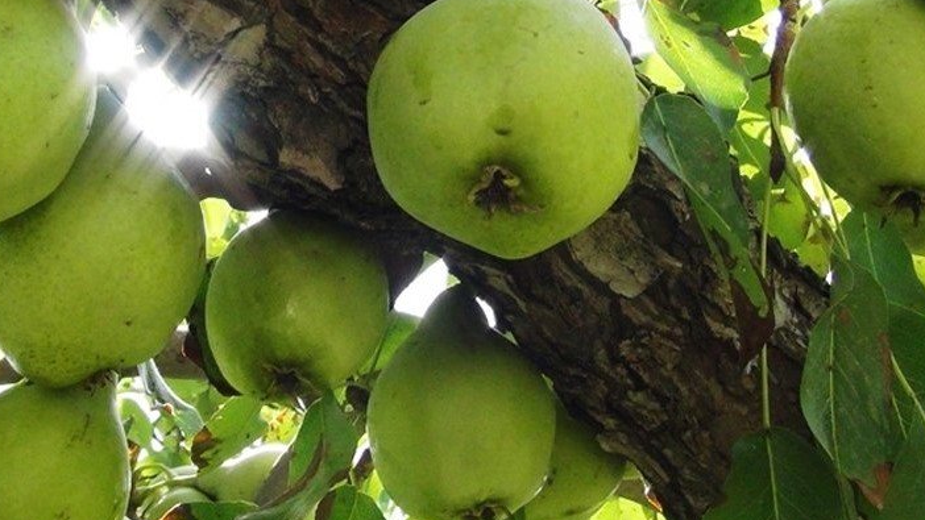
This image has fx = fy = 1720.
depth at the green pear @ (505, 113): 17.4 in
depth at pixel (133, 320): 19.7 in
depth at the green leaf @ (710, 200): 18.9 in
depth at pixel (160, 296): 19.8 in
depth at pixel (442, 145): 17.6 in
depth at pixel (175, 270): 19.9 in
